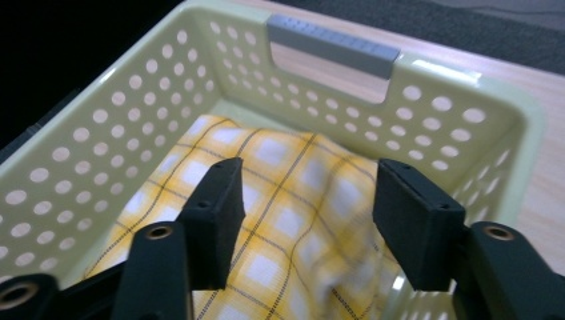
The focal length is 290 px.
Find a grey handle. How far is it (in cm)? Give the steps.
Position in the image: (365, 56)
Endpoints: (327, 58), (335, 30)
Apparent span = √((335 − 327)² + (58 − 30)²) = 29 px
True span ≈ 1.5 cm
Depth = focal length × true span / apparent span = 290 × 1.5 / 29 = 15.0 cm
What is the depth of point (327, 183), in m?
0.143
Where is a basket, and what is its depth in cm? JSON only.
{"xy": [453, 123], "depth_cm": 14.7}
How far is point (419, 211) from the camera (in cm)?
7.4
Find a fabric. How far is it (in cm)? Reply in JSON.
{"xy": [311, 259], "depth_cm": 13.8}
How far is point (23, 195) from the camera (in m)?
0.156
